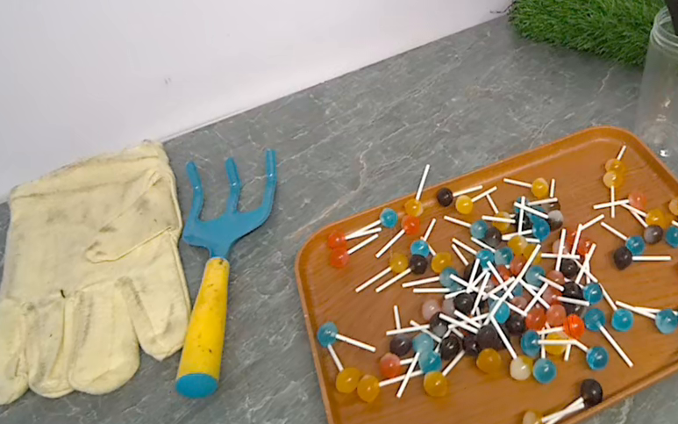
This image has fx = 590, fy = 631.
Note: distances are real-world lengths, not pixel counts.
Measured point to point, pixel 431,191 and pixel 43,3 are 37.5 centimeters apart.
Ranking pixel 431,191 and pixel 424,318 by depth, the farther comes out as pixel 431,191.
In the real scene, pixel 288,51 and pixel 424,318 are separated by 35.8 centimeters, point to point.
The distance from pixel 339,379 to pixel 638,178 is 28.1 centimeters.
